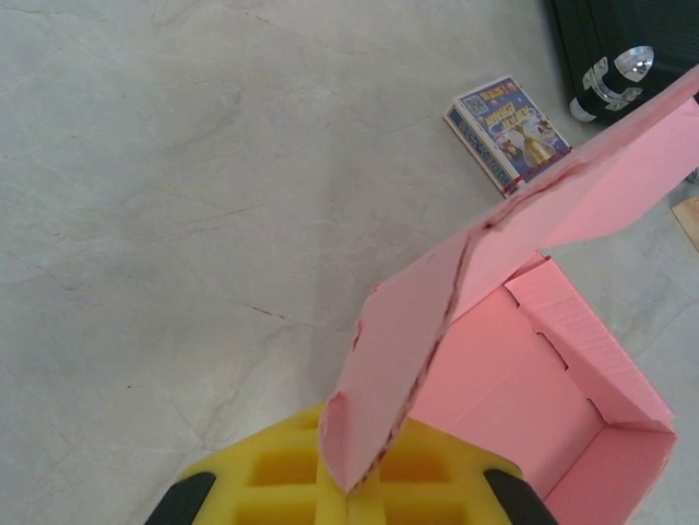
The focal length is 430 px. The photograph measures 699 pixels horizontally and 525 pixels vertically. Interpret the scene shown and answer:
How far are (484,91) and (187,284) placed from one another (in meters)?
0.232

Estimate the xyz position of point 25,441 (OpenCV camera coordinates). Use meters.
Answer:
(-0.134, 0.075, 0.179)

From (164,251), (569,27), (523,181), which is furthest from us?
(569,27)

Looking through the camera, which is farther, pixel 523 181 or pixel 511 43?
pixel 511 43

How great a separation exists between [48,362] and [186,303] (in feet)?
0.209

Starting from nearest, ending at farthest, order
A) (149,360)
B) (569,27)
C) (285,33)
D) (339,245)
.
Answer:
1. (149,360)
2. (339,245)
3. (285,33)
4. (569,27)

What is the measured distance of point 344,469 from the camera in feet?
0.209

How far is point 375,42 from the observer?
31.2 centimetres

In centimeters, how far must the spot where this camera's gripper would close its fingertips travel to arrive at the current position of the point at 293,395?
12.4

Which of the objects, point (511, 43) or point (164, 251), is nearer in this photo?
point (164, 251)

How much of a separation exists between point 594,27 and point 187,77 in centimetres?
28.7

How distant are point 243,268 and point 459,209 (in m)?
0.142

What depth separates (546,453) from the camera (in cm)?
22.8

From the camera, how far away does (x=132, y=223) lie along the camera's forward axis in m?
0.222

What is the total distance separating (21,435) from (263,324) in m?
0.112

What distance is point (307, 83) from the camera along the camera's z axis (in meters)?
0.282

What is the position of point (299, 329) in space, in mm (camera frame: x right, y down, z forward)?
(-23, 34, 223)

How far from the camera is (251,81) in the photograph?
272 millimetres

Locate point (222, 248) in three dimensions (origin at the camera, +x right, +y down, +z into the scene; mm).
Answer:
(-65, -8, 229)

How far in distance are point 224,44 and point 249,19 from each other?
0.030 metres

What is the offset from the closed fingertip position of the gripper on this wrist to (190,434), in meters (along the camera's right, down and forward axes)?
(-0.070, 0.043, 0.101)

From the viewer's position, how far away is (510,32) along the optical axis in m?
0.354

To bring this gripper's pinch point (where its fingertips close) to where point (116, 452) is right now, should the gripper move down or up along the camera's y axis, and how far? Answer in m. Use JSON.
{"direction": "down", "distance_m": 0.047}

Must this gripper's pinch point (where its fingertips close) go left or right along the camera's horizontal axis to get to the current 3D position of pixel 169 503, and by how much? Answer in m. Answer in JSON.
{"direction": "left", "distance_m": 0.024}

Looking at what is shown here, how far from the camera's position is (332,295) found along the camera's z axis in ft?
0.769

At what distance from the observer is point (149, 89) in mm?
253

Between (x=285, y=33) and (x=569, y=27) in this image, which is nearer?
(x=285, y=33)
